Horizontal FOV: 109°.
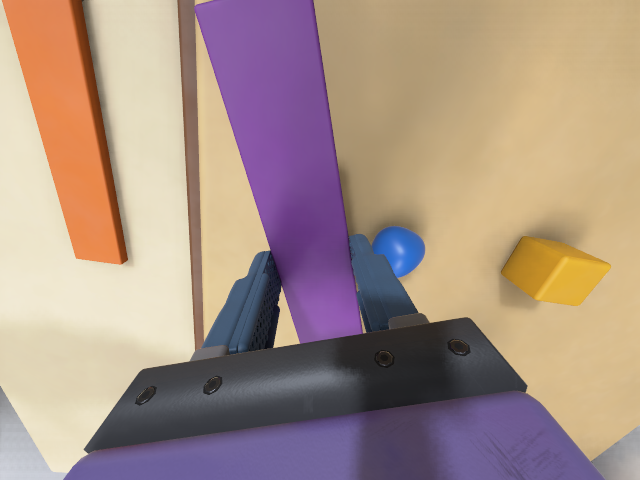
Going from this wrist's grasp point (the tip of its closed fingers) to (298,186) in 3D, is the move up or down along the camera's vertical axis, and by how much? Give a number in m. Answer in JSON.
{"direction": "up", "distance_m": 0.044}

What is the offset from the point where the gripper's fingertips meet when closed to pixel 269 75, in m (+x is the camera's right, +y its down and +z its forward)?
(-0.019, -0.090, -0.046)

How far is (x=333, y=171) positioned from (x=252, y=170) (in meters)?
0.043

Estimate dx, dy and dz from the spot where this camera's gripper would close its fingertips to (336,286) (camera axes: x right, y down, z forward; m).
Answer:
(0.015, 0.018, 0.005)

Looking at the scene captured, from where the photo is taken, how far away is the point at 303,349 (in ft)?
0.206

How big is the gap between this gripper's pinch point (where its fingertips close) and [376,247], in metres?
0.087

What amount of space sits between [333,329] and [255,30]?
178mm

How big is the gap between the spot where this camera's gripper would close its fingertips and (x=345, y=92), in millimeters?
141

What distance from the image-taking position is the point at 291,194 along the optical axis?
0.426 ft

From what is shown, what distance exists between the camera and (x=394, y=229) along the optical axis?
213mm

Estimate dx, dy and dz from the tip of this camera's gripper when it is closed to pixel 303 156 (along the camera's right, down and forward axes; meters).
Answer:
(-0.005, -0.058, -0.031)

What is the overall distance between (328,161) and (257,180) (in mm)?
40

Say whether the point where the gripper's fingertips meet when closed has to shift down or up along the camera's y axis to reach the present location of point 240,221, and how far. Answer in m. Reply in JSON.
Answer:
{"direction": "up", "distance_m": 0.033}

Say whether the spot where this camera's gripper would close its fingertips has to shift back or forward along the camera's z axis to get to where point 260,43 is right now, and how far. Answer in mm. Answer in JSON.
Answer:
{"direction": "back", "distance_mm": 51}

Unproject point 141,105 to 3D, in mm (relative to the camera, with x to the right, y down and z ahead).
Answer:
(-165, -124, 213)

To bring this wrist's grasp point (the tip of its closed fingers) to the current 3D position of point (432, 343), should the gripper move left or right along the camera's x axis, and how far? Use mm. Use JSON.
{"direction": "right", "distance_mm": 32}

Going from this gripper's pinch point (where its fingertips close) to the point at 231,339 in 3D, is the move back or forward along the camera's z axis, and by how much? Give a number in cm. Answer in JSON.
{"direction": "back", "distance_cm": 6.8}

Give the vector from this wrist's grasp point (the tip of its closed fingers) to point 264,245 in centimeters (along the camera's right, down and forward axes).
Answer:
(-5.4, -0.8, 9.1)

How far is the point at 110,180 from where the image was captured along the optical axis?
23.5 centimetres

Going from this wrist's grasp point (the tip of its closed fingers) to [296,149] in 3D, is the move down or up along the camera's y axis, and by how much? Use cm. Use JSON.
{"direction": "up", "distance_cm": 6.1}
